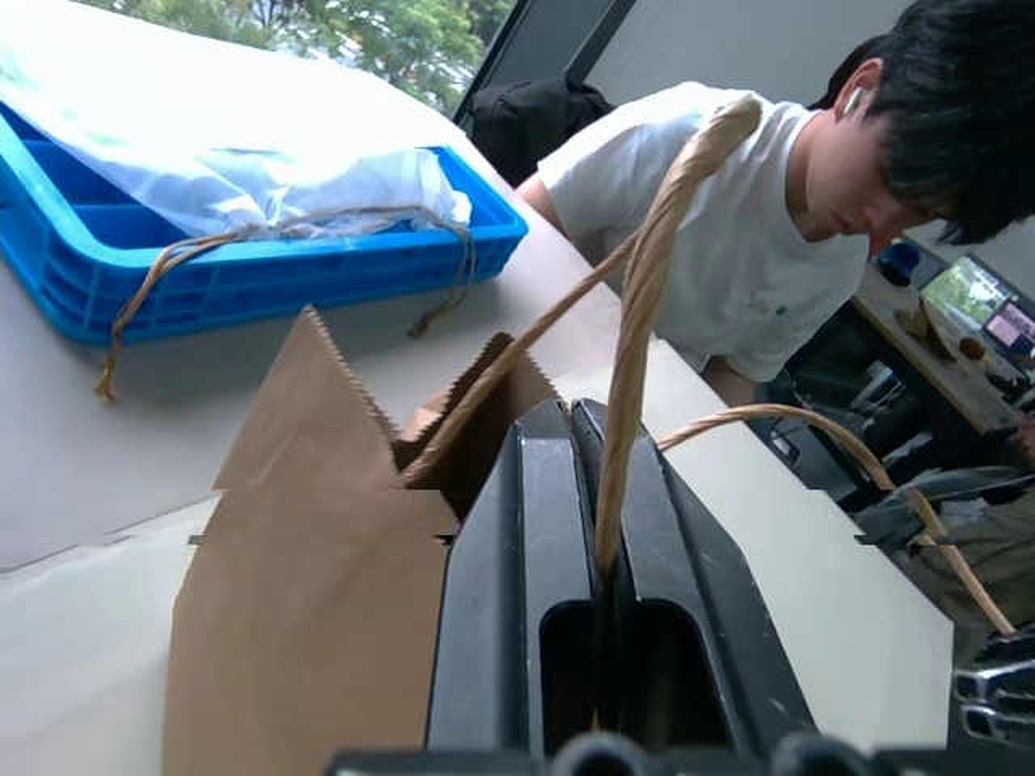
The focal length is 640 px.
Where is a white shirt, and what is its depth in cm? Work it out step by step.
Position in the image: (752, 290)
Edge pixels: (625, 105), (825, 319)
Span in pixels = √((825 - 625)² + (319 - 105)²) = 293 px
Actual span ≈ 41.8 cm
Depth = focal length · actual span / span in pixels = 640 · 41.8 / 293 = 91.3 cm
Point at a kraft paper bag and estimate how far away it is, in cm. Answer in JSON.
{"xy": [308, 610], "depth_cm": 13.6}
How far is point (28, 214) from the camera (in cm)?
28.8
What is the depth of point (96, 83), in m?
0.314
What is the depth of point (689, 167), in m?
0.065
